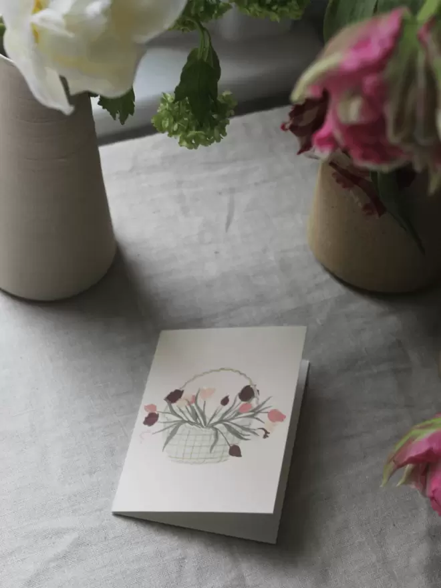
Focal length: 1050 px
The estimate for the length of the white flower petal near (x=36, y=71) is 5.9 cm.
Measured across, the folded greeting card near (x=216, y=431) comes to 11.7 cm.
